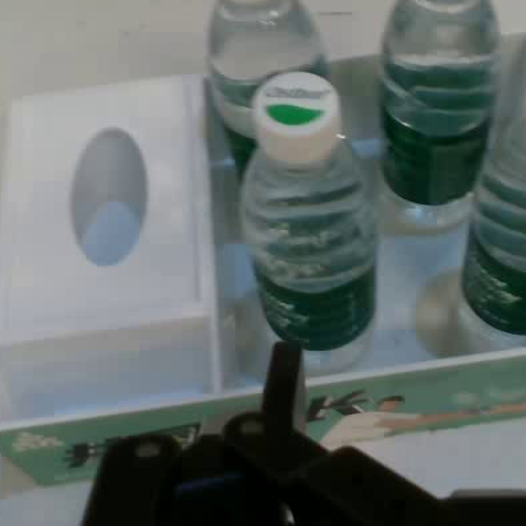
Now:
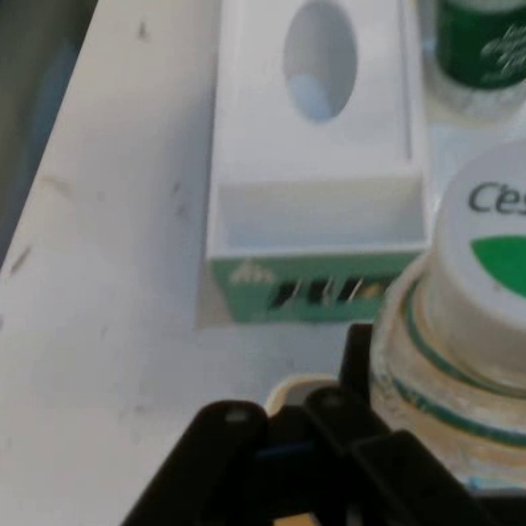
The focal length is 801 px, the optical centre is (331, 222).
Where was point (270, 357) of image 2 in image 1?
[77, 519]
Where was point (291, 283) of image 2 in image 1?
[83, 444]
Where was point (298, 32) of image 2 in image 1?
[91, 165]
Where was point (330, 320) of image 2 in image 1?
hidden
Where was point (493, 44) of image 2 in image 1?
hidden
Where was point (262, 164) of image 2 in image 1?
[42, 317]
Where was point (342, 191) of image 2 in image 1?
[130, 338]
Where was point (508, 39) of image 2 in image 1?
hidden
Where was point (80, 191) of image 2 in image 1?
out of view
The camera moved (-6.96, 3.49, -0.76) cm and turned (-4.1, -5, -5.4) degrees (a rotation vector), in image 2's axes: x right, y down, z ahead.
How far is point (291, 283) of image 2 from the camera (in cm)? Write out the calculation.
In image 1: (83, 444)
Lens distortion: small
Without the rotation = (83, 444) rotated by (4.1, 5, 5.4) degrees = (145, 359)
Shift in x = 145 - 291 = -146 px
Pixels from centre = 145 - 331 = -186 px
Depth = (focal length * move right - pixels from centre * move ahead) / shift = (801 * (-6.96) - (-186) * (-0.76)) / (-146) = (-5574.96 - 141.36) / (-146) = -5716.32 / (-146) = 39.2 cm
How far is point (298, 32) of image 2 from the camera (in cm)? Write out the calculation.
In image 1: (91, 165)
Lens distortion: small
Without the rotation = (91, 165) rotated by (4.1, 5, 5.4) degrees = (173, 90)
Shift in x = 173 - 298 = -125 px
Pixels from centre = 173 - 331 = -158 px
Depth = (focal length * move right - pixels from centre * move ahead) / shift = (801 * (-6.96) - (-158) * (-0.76)) / (-125) = (-5574.96 - 120.08) / (-125) = -5695.04 / (-125) = 45.6 cm
